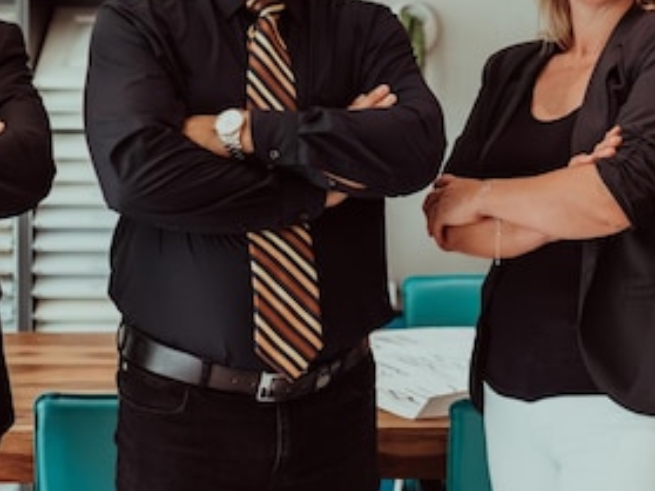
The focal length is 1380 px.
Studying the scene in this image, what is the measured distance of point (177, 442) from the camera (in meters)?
2.05

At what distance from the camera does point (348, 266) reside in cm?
213

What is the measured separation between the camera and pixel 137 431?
209cm

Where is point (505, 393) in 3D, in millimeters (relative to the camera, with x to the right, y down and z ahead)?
(279, 231, 2148)

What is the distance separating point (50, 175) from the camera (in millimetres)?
2168

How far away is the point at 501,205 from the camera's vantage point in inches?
83.5

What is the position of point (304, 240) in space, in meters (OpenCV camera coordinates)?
(-0.04, -0.01, 2.10)

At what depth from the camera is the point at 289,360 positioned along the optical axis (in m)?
2.04

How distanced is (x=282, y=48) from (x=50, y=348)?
5.09ft

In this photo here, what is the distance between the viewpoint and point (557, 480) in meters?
2.13

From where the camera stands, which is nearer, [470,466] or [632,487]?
[632,487]

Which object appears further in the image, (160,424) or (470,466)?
(470,466)

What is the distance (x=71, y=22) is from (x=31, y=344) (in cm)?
133

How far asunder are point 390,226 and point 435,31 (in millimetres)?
680

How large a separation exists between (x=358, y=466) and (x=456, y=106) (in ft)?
8.93

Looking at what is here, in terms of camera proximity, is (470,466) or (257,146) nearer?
(257,146)

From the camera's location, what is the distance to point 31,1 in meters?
4.38

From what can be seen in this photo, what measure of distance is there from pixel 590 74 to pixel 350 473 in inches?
29.6

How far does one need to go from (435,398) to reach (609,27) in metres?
0.86

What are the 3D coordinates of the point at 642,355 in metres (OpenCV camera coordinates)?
(0.47, 0.16, 2.03)

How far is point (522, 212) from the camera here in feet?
6.84
